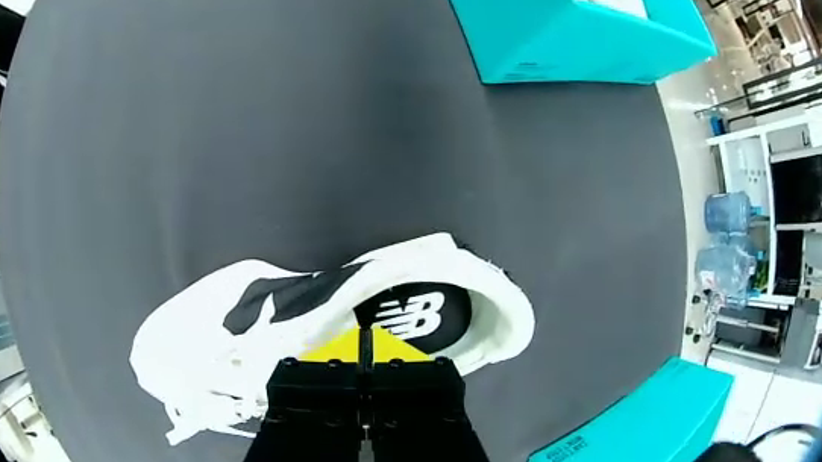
gripper aperture needed for the white logo at pixel <413, 321>? (in cm) Roughly is fine.

4 centimetres

What's farther from the viewpoint: the white logo at pixel <413, 321> or the shoe at pixel <208, 349>?

the white logo

